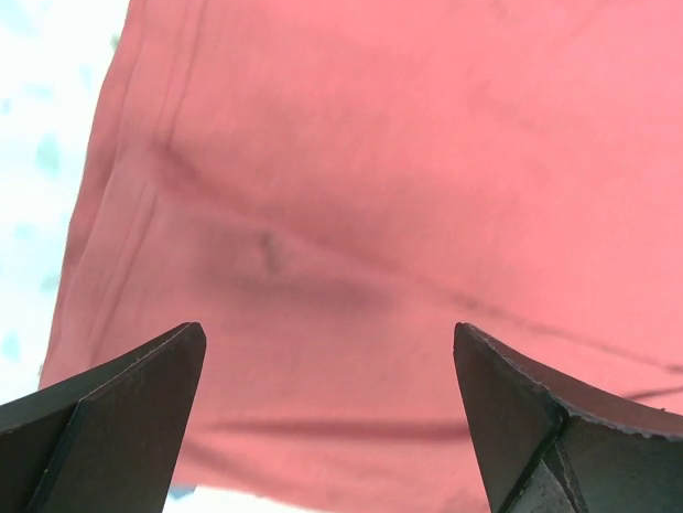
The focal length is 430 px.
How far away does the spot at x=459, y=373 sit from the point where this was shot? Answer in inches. ~5.5 inches
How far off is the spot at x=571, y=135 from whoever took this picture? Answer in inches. ~8.4 inches
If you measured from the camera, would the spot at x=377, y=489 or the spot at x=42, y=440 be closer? the spot at x=42, y=440
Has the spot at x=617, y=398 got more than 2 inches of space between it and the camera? yes
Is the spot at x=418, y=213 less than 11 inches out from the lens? yes
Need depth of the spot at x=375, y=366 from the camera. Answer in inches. ~8.9 inches
